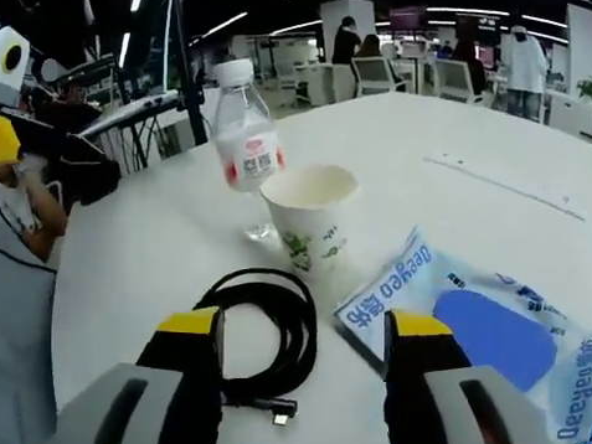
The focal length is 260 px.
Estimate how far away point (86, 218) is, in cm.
35.9
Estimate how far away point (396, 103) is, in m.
0.78
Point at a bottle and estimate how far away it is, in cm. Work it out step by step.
Position in the image: (243, 150)
Opposite edges: (212, 136), (270, 116)
Size in pixels = √((270 − 212)² + (136 − 116)²) = 61 px
Physical size ≈ 5.4 cm
Depth = focal length × physical size / size in pixels = 260 × 5.4 / 61 = 23.0 cm
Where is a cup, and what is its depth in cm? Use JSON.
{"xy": [309, 213], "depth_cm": 16.8}
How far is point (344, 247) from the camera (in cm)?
20.0
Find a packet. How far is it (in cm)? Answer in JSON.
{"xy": [477, 337], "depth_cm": 12.7}
